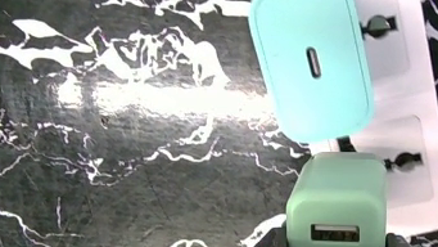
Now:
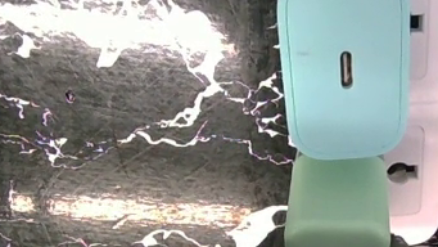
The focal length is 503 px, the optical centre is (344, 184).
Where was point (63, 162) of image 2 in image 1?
[100, 180]
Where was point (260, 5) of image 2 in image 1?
hidden
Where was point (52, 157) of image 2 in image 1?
[91, 176]
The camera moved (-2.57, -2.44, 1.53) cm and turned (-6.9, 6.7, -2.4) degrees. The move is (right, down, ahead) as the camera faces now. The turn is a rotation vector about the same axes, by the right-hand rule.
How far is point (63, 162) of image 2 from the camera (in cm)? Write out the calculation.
Match in image 1: (100, 180)
Lens distortion: small
With the camera's turn undone = (100, 180) rotated by (6.9, -6.7, 2.4) degrees = (21, 104)
Parallax in y = 104 - 162 = -58 px
Pixels from centre = 104 - 184 = -80 px
Depth = (focal length × move down - pixels from centre × move ahead) / parallax = (503 × (-2.44) - (-80) × 1.53) / (-58) = (-1227.32 - (-122.4)) / (-58) = -1104.92 / (-58) = 19.1 cm
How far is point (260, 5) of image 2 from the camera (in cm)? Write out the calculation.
Match in image 1: hidden, so can't triangulate
Depth by eye ≈ 16.8 cm
